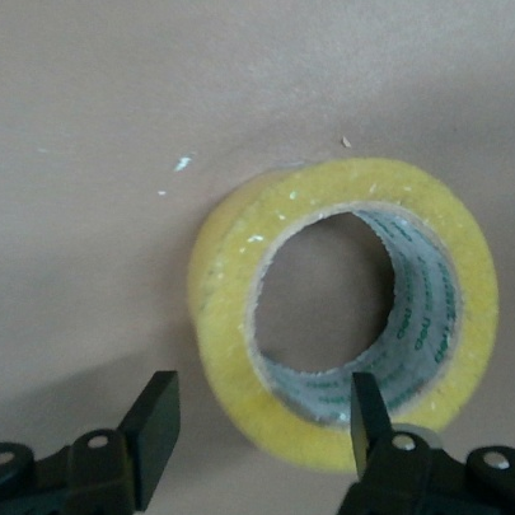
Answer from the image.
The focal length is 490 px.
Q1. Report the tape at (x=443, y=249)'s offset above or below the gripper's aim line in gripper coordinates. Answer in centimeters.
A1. 5.3 up

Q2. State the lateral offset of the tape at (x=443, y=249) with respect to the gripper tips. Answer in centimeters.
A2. 6.4 to the right

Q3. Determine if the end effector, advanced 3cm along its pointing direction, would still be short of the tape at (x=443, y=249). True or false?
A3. false

